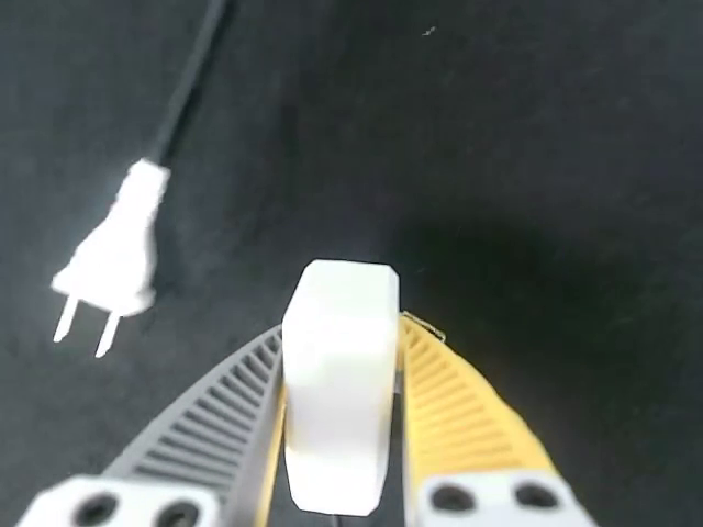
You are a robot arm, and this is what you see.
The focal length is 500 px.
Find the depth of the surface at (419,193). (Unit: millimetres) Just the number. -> 138
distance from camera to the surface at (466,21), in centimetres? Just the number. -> 13.1
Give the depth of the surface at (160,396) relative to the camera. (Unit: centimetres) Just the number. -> 15.9
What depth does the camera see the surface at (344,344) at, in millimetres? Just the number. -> 102
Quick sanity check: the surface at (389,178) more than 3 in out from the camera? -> Yes
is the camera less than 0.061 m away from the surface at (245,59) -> No
